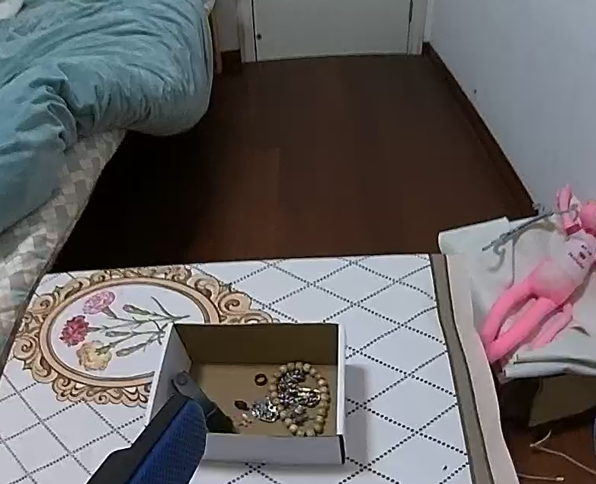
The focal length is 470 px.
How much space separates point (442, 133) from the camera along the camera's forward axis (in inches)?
66.13

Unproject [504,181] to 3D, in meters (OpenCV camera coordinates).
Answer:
(0.662, -0.203, 1.423)

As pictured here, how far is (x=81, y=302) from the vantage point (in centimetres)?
60.2

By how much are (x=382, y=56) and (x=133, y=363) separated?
217.7cm

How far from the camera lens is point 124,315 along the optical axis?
578 millimetres

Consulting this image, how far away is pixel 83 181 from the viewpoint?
0.874 meters

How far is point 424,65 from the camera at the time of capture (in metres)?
2.189

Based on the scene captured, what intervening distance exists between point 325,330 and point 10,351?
44.1cm

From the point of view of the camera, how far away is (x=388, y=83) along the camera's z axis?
2031 millimetres

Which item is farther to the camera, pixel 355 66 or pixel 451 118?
pixel 355 66

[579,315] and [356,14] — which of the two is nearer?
[579,315]

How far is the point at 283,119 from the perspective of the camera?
1.833 meters

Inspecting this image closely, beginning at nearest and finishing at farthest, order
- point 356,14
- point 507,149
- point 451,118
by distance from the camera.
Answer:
point 507,149, point 451,118, point 356,14

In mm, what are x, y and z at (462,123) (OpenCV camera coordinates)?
(629, -475, 1734)

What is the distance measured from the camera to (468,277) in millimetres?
591

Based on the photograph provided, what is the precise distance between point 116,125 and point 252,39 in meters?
1.470

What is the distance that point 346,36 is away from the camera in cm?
223.0

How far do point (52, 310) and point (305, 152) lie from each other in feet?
3.847

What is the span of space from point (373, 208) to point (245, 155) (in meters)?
0.538

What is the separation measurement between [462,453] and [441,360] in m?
0.112

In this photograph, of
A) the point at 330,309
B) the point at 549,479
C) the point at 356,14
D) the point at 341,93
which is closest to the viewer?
the point at 330,309

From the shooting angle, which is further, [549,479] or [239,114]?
[239,114]

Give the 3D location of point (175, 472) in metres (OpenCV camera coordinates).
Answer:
(-0.029, 0.050, 0.094)
